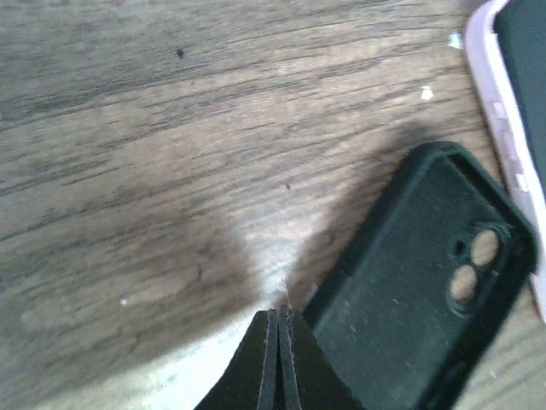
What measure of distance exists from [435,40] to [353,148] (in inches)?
2.00

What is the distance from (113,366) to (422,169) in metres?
0.113

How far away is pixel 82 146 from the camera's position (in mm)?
86

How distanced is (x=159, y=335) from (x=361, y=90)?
10.0cm

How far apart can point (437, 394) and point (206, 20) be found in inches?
6.26

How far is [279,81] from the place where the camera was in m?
0.101

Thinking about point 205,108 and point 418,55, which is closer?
point 205,108

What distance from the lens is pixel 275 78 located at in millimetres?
100

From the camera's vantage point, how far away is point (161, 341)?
0.099 m

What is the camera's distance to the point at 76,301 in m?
0.090

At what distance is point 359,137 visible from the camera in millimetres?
113

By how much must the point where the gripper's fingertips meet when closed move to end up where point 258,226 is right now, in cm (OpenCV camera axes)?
(-0.6, -2.9, 0.9)

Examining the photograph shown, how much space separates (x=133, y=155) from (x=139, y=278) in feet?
0.112

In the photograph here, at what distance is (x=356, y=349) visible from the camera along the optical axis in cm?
12.2

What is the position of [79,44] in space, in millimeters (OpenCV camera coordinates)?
(-49, -41, 83)

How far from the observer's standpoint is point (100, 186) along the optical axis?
0.088 meters

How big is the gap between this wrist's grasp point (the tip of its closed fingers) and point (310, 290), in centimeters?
2.3

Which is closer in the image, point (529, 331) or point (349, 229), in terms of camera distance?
point (349, 229)

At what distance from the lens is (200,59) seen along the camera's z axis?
93 millimetres

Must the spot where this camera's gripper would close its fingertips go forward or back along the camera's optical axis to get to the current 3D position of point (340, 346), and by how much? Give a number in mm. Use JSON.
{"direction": "forward", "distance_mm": 24}

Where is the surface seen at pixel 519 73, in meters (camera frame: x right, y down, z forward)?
(0.086, -0.047, 0.116)

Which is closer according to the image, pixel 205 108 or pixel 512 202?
pixel 205 108

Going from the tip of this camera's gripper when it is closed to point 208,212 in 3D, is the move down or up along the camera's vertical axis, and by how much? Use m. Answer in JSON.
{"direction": "up", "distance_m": 0.033}

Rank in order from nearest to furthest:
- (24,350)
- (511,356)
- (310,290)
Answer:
(24,350) → (310,290) → (511,356)

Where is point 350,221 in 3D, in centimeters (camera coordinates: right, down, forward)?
(2.5, 0.5, 11.5)

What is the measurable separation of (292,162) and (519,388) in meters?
0.160

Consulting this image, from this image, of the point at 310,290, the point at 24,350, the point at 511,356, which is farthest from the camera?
the point at 511,356
